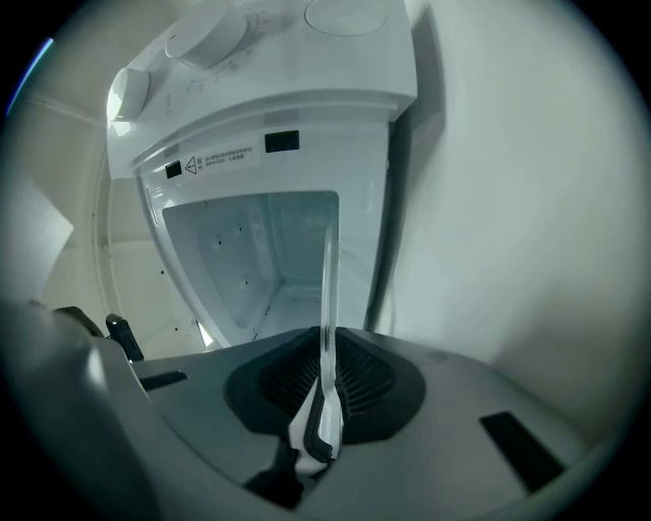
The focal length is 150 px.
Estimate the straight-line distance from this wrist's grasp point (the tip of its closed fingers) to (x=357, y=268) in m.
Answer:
0.06

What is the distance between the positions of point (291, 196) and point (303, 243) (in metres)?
0.12

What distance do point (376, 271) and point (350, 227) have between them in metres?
0.05

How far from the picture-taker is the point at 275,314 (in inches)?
13.72

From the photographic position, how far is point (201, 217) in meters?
0.16

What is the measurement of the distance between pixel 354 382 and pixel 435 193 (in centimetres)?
11.9

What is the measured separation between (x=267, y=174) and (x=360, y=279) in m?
0.10

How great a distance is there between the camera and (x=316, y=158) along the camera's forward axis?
3.25 inches

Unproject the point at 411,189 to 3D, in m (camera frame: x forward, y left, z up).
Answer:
(0.090, -0.055, 0.045)

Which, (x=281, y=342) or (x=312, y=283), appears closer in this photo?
(x=281, y=342)

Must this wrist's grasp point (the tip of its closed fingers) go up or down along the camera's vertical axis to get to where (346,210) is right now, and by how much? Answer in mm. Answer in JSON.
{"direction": "up", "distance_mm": 84}

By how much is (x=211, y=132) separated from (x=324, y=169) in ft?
0.27

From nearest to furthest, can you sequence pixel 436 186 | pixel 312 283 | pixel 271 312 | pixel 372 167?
pixel 436 186 < pixel 372 167 < pixel 271 312 < pixel 312 283

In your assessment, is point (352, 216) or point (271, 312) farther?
point (271, 312)

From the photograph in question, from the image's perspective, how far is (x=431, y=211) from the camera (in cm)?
6.9

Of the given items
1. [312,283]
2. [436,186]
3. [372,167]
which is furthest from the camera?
[312,283]

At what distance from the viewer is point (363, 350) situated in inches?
2.99

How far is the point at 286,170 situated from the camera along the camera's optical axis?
0.09 metres

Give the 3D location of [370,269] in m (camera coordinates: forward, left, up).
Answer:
(0.119, -0.034, -0.009)

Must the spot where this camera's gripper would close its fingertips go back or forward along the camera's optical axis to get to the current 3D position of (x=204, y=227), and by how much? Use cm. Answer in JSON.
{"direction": "forward", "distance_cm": 6.8}

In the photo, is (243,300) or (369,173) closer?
(369,173)

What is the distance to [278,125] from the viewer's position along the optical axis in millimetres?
73

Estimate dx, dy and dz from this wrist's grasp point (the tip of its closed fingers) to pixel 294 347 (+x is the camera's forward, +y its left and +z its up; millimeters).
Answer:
(-30, 12, 3)

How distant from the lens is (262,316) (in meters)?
0.33

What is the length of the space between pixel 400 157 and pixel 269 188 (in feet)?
0.32

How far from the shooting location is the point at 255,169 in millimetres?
87

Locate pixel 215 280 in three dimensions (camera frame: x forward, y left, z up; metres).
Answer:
(0.198, 0.169, -0.035)
